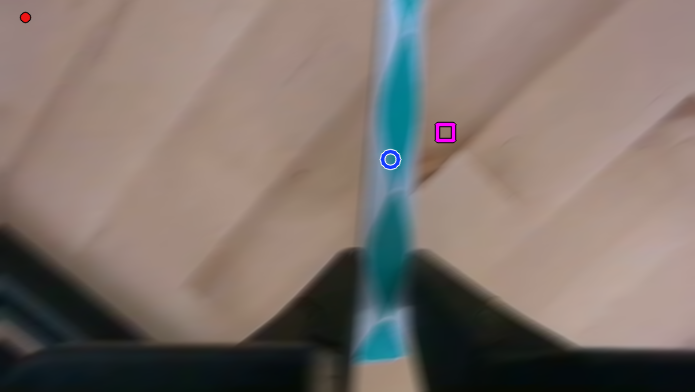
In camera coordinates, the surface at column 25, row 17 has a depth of 159 millimetres.
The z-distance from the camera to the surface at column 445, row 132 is 156 millimetres.
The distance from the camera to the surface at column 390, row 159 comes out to 95 millimetres.
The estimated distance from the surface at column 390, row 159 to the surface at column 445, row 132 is 69 millimetres.
